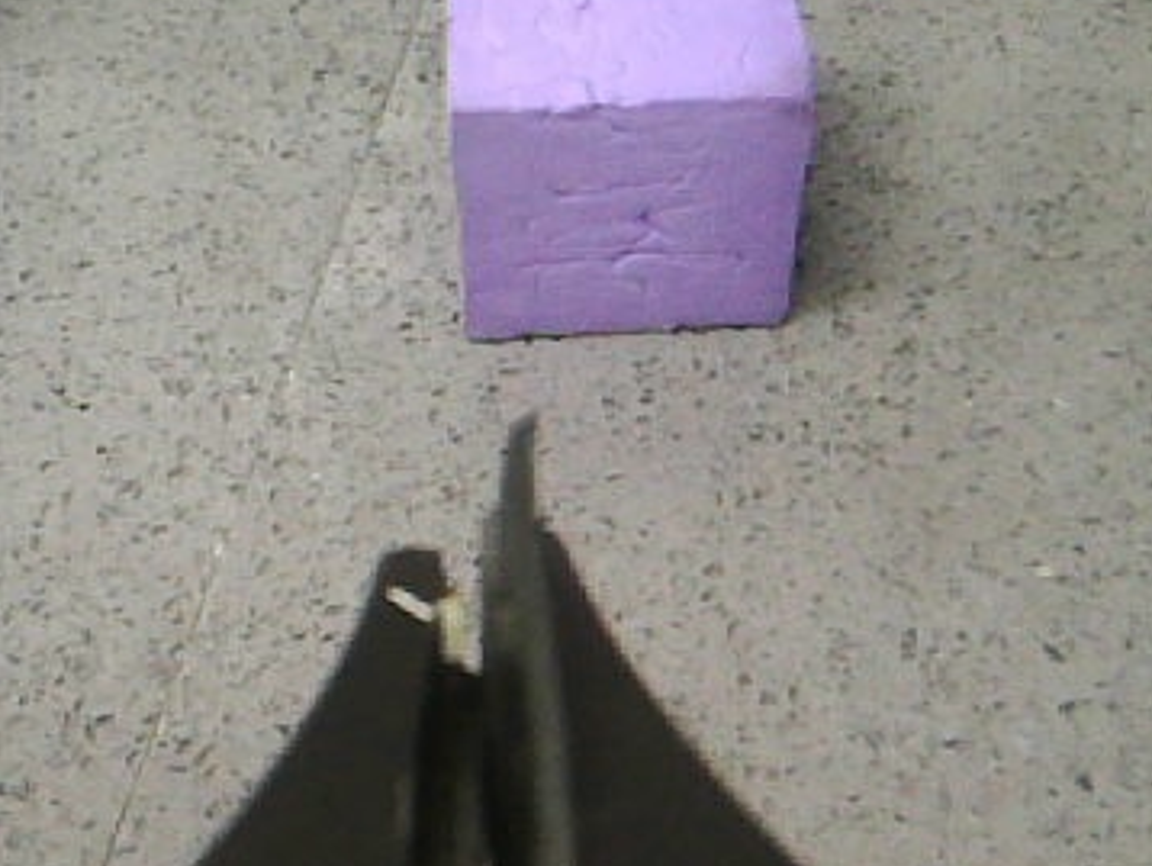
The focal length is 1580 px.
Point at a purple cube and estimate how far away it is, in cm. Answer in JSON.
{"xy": [632, 72], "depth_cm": 25.1}
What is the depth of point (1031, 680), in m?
0.24
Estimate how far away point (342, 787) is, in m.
0.08
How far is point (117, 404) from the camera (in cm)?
28.8
